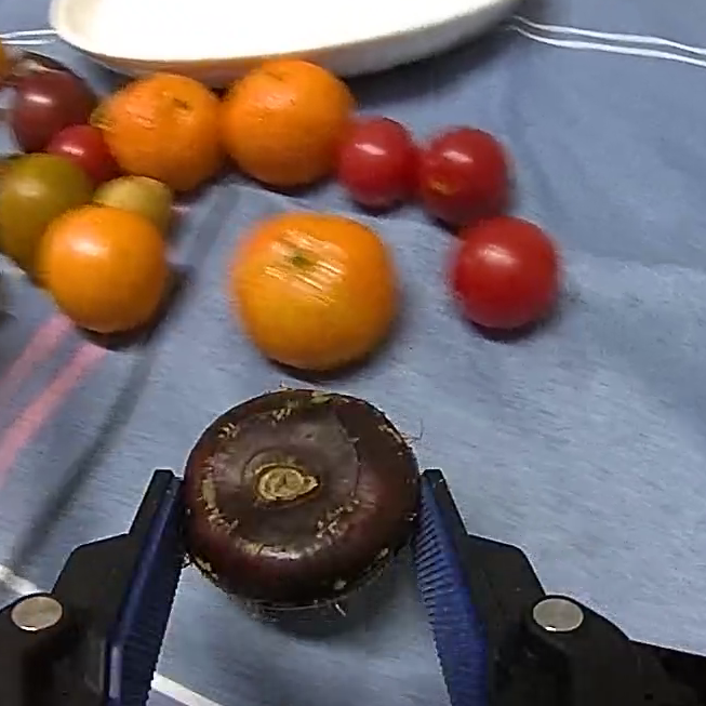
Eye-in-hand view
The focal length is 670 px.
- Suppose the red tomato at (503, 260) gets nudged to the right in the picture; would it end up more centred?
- no
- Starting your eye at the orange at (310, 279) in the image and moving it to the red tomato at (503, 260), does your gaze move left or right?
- right
